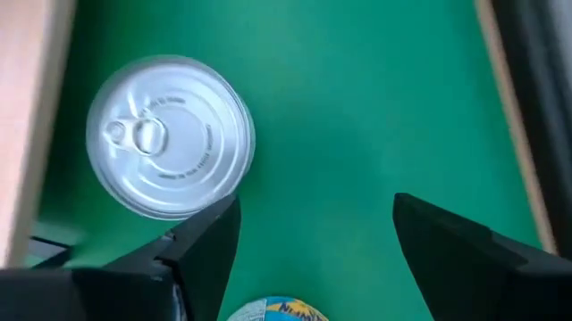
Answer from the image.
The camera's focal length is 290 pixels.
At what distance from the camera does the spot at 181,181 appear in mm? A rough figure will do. approximately 159 mm
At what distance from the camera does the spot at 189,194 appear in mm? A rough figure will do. approximately 158 mm
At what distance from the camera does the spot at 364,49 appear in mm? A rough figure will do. approximately 181 mm
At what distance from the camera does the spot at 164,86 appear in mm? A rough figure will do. approximately 155 mm
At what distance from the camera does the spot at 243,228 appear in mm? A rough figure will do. approximately 191 mm
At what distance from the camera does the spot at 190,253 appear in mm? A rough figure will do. approximately 67 mm
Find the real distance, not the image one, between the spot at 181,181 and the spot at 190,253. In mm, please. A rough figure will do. approximately 98 mm
